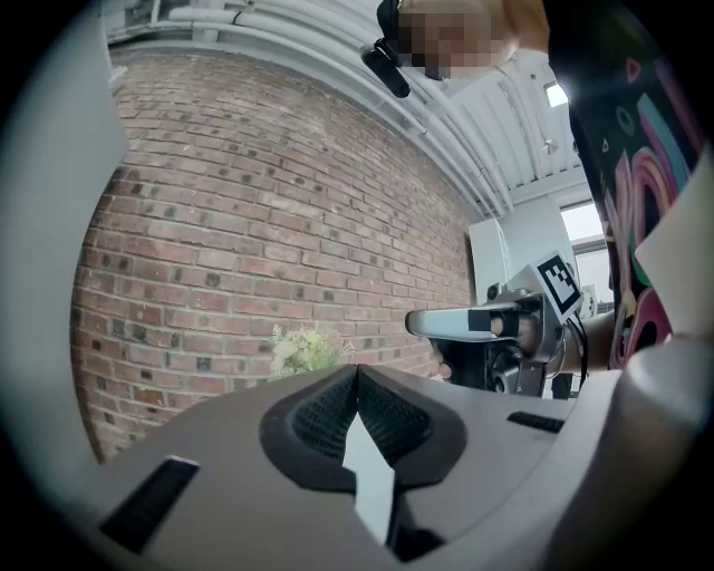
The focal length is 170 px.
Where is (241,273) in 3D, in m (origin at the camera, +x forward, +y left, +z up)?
(0.445, 0.348, 0.027)

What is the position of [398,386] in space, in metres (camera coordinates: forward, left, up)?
(0.074, -0.020, -0.051)

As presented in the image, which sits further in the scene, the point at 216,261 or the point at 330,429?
the point at 216,261

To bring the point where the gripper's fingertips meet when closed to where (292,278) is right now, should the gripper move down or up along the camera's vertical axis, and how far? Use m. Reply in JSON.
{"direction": "up", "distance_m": 0.068}

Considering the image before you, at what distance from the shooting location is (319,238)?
2.009 feet

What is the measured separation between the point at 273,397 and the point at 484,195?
111.24 inches

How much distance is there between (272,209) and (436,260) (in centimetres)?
101.3

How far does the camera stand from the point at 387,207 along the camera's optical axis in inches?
34.09

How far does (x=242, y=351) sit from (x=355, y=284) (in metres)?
0.460

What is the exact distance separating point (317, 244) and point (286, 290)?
20.3 centimetres

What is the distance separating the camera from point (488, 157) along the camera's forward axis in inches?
54.88

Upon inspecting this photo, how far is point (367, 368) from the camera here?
102 millimetres

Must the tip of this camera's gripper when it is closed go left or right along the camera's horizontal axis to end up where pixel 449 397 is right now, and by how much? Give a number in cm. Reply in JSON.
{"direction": "right", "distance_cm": 2.9}

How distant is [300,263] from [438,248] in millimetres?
985

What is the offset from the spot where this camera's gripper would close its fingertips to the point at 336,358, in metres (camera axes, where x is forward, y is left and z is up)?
(0.202, 0.051, -0.095)

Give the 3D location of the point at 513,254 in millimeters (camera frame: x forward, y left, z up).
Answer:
(2016, -2355, 424)

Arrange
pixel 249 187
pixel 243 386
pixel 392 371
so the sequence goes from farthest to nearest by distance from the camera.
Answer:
1. pixel 249 187
2. pixel 243 386
3. pixel 392 371

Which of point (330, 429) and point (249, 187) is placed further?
point (249, 187)

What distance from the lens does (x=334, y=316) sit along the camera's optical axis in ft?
1.990

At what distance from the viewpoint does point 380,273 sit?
2.520 ft

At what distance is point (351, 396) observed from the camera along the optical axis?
9.5 cm

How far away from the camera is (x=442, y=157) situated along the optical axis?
55.89 inches

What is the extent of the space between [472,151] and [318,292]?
204.0cm

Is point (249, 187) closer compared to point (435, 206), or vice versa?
point (249, 187)

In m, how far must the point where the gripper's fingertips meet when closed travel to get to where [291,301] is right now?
0.472

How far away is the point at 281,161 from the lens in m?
0.550

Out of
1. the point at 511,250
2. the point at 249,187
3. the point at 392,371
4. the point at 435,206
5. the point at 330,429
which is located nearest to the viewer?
the point at 330,429
